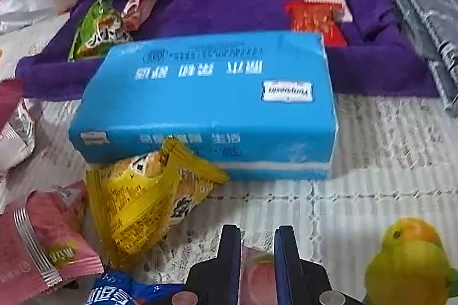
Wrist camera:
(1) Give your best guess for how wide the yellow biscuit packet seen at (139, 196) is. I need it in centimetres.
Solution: about 4.7 cm
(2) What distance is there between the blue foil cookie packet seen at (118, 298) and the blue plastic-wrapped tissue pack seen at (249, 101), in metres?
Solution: about 0.120 m
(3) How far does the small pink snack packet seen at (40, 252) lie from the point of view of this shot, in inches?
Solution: about 5.5 in
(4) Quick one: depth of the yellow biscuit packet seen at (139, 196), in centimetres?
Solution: about 15.4 cm
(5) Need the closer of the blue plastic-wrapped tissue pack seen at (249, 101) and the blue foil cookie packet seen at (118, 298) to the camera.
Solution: the blue foil cookie packet
